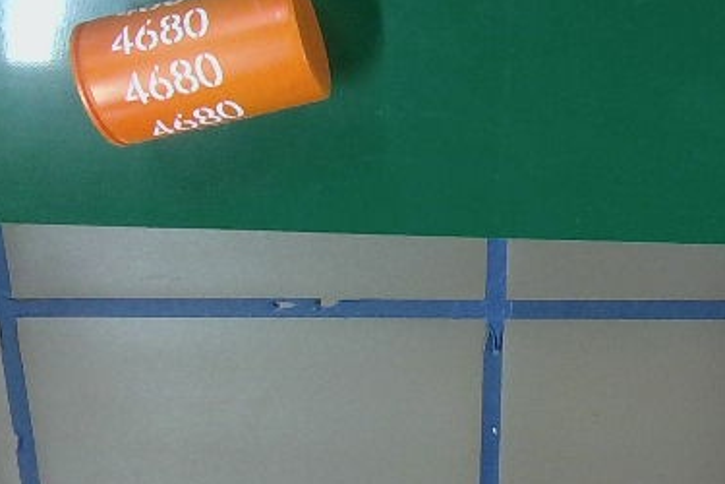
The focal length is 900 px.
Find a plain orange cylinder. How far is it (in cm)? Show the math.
Location: (215, 57)
Edges: (80, 91), (320, 31)
Size in pixels = √((320 − 80)² + (91 − 31)²) = 247 px
Actual size ≈ 8.6 cm
Depth = focal length × actual size / size in pixels = 900 × 8.6 / 247 = 31.3 cm
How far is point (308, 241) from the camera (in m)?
0.440
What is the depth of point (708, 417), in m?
0.473
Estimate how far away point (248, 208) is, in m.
0.359
